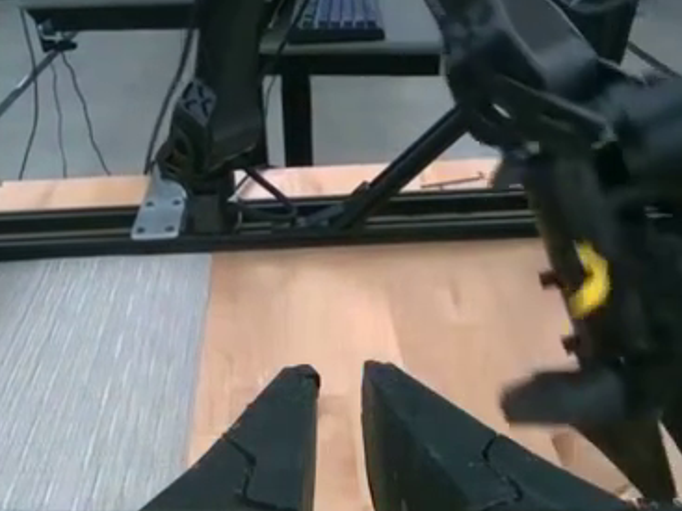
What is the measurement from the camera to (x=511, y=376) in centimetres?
48.7

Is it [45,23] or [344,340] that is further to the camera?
[45,23]

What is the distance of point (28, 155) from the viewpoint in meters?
2.566

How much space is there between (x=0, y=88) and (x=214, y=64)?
345.7 cm

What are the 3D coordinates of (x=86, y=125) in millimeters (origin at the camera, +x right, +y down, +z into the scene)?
(-1212, -619, 2763)

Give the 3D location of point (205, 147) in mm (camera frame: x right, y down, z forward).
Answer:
(-129, -101, 561)

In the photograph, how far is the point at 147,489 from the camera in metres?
0.392

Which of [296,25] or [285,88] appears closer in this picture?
[296,25]

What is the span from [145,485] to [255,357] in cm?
13.9

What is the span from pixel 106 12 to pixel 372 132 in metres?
1.746

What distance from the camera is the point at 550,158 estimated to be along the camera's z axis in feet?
1.108

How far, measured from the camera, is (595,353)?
322 millimetres

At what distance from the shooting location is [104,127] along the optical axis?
9.075 ft

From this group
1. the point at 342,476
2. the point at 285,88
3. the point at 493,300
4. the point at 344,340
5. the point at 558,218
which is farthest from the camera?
the point at 285,88

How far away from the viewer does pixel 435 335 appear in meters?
0.522

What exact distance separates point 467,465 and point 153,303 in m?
0.516

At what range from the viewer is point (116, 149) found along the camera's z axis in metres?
2.586

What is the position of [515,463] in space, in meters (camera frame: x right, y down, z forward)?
(0.019, 0.023, 0.069)

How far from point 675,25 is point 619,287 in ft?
13.114

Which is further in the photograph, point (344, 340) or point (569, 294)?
point (344, 340)

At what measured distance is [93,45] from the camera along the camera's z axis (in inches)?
147.59

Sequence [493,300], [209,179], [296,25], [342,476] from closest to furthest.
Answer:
[342,476]
[493,300]
[209,179]
[296,25]

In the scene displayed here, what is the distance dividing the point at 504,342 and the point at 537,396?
0.674 feet
